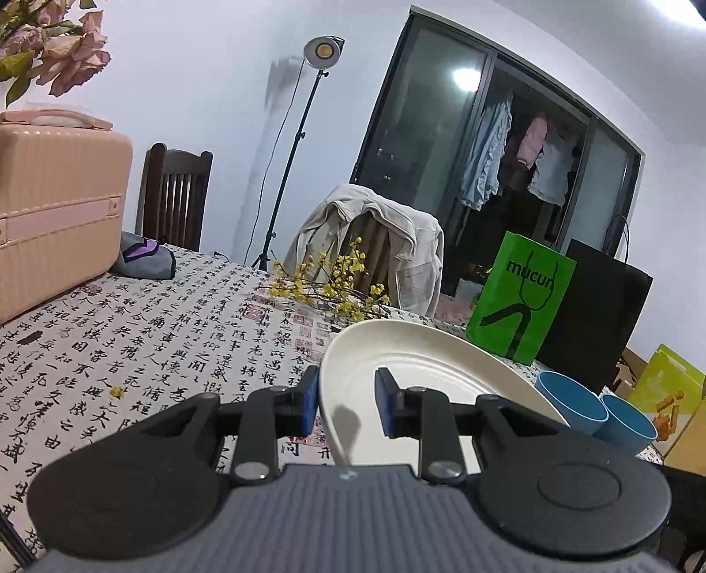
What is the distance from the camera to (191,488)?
0.05 meters

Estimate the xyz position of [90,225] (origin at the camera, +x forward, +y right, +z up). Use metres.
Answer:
(0.373, -0.387, 0.102)

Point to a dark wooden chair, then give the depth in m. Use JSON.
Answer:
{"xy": [174, 199], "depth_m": 0.941}

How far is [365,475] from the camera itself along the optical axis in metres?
0.06

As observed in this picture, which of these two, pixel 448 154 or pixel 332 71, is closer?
pixel 332 71

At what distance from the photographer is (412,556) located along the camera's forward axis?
0.128ft

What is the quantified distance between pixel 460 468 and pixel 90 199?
0.52 meters

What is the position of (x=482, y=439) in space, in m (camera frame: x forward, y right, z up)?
(0.089, 0.041, -0.045)

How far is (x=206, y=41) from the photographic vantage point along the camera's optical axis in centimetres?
72.4

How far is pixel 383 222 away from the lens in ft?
4.43

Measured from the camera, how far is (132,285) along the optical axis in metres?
0.48

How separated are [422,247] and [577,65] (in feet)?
7.43

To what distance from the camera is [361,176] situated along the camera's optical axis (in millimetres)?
2053

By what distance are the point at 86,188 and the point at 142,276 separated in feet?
0.68

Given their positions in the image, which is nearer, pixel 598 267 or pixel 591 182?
pixel 598 267

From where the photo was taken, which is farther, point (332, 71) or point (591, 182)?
point (591, 182)

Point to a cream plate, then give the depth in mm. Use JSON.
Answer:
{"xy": [424, 366], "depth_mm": 226}

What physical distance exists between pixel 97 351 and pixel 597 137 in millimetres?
3280

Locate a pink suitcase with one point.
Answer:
(58,207)

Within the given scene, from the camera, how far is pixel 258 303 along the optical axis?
0.58 m
